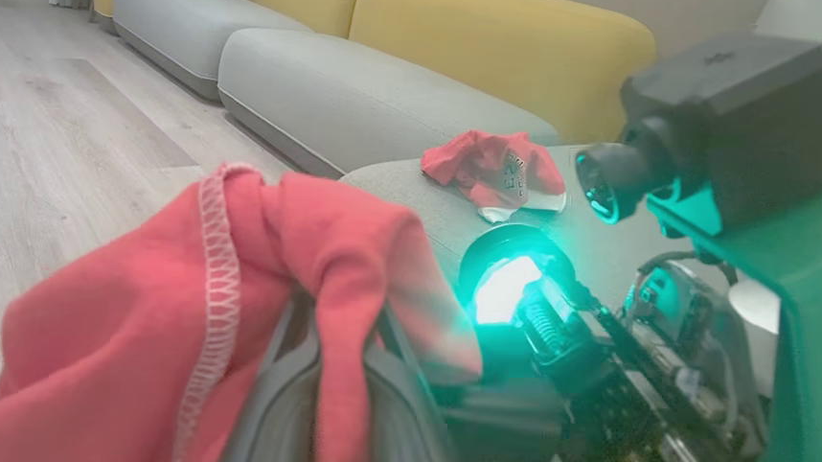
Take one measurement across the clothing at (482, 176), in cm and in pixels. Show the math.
Actual size ≈ 15.6 cm
Edges: (443, 184), (554, 163)
Size in the image = √((554 - 443)² + (184 - 163)²) = 113 px
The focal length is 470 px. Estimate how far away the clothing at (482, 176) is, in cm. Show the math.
Depth = focal length × actual size / size in the image = 470 × 15.6 / 113 = 64.9 cm
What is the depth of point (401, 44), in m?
1.962
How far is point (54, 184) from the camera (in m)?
1.192
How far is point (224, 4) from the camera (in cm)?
210.0
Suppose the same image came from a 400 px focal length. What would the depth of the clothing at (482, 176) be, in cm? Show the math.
Depth = focal length × actual size / size in the image = 400 × 15.6 / 113 = 55.2 cm
